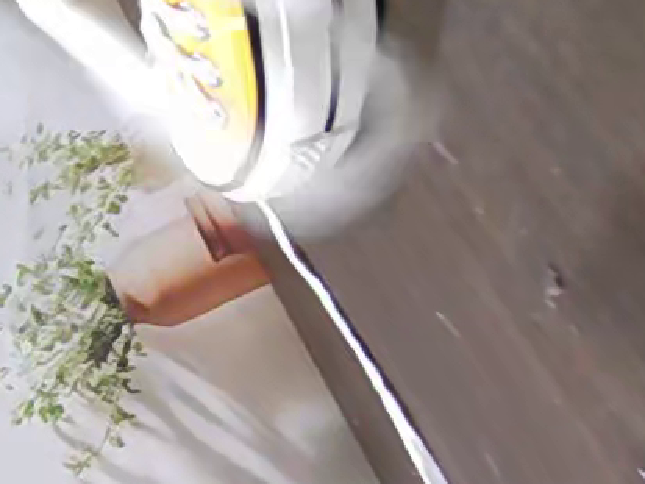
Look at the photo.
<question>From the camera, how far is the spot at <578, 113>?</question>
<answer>About 155 millimeters</answer>
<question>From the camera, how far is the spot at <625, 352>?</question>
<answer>About 171 millimeters</answer>
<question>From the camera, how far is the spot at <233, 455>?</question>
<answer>About 512 millimeters</answer>
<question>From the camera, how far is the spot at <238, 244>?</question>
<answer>About 579 millimeters</answer>
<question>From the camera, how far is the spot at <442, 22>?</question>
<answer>About 192 millimeters</answer>
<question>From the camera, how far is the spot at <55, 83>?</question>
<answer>About 669 millimeters</answer>
